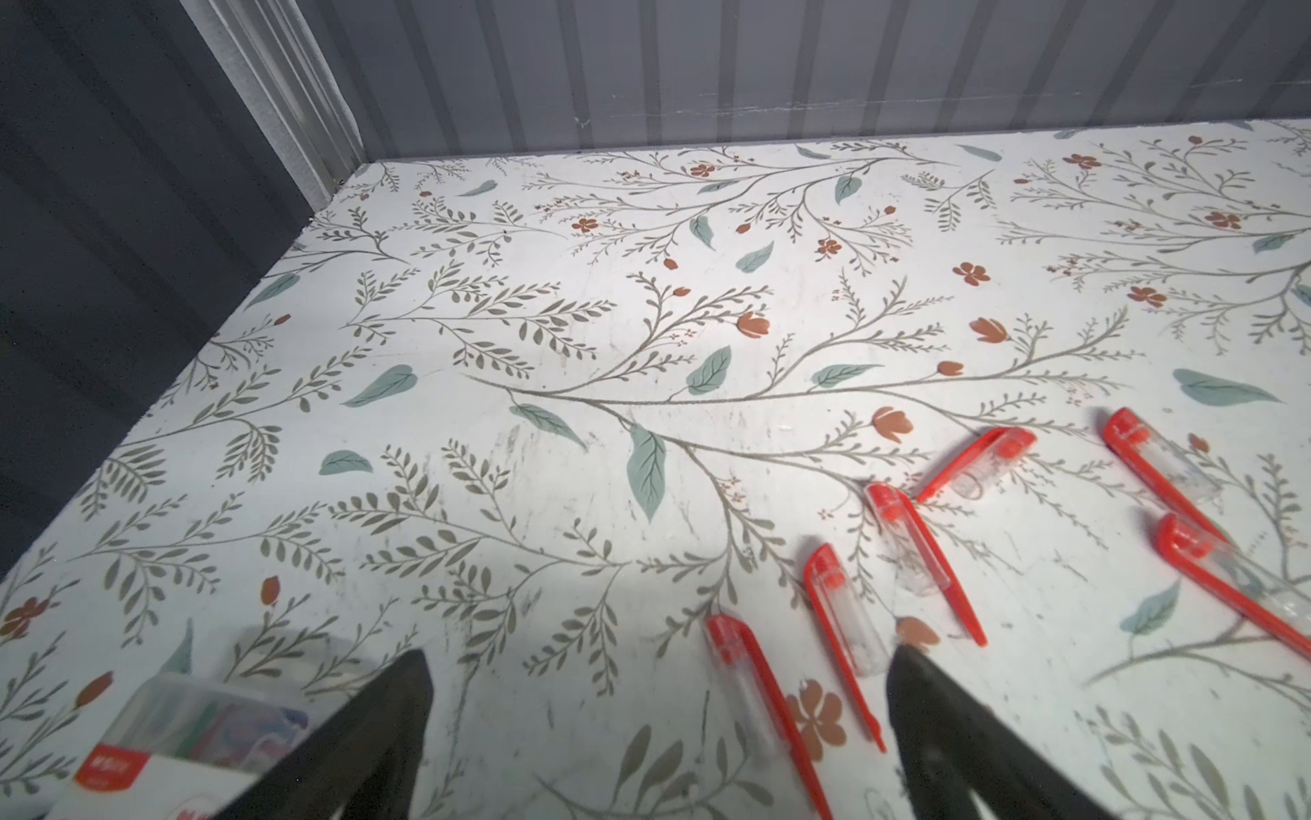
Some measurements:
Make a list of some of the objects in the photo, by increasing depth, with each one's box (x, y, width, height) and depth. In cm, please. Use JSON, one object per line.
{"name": "clear plastic container", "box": [100, 672, 216, 102], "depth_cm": 11.6}
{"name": "clear plastic container", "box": [704, 616, 85, 147], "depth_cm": 12.4}
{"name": "clear plastic container", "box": [806, 545, 84, 133], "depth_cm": 13.5}
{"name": "clear plastic container", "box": [868, 483, 83, 113], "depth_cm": 14.6}
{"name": "clear plastic container", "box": [918, 428, 119, 75], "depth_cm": 16.0}
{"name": "clear plastic container", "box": [1103, 408, 119, 96], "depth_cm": 16.4}

